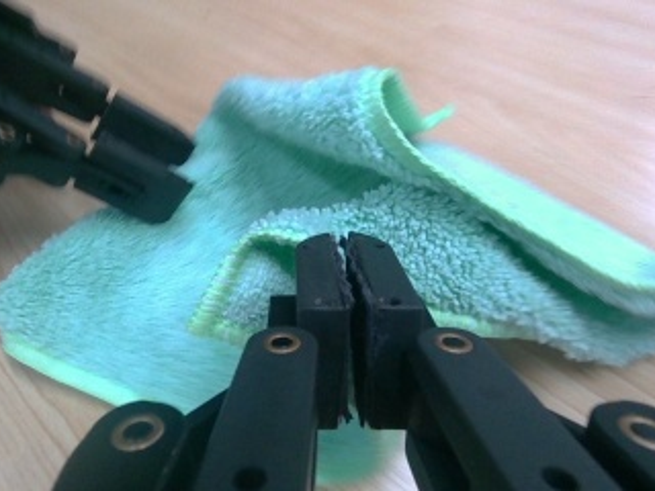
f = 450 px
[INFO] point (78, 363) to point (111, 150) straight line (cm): 7.6
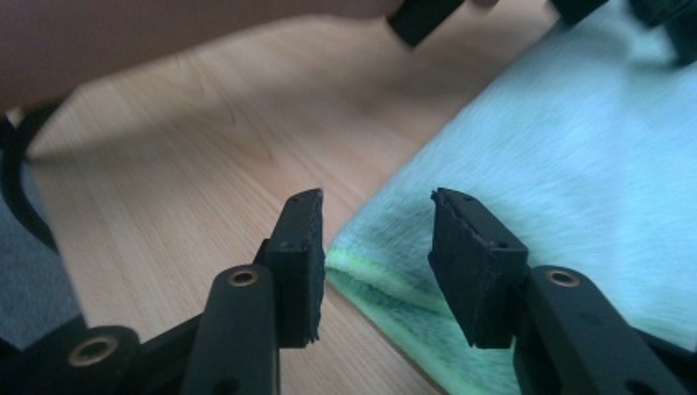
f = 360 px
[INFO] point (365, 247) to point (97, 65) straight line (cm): 14.0
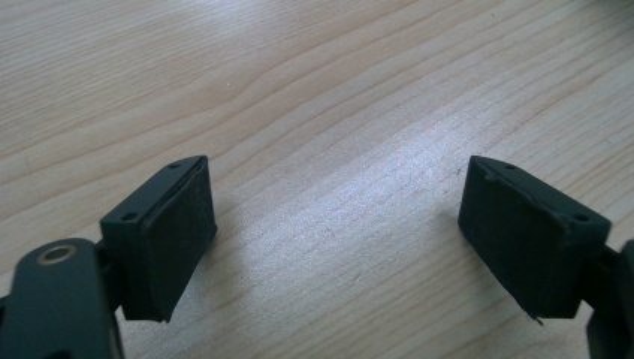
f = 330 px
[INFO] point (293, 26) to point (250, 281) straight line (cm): 11.0
